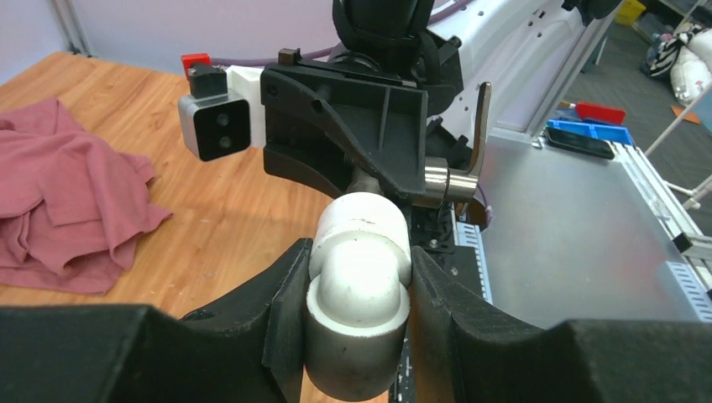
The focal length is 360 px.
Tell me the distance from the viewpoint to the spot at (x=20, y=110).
55.8 centimetres from the camera.
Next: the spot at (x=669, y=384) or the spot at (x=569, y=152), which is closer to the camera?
The spot at (x=669, y=384) is closer to the camera.
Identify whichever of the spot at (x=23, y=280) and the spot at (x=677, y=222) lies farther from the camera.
The spot at (x=677, y=222), it's more distant.
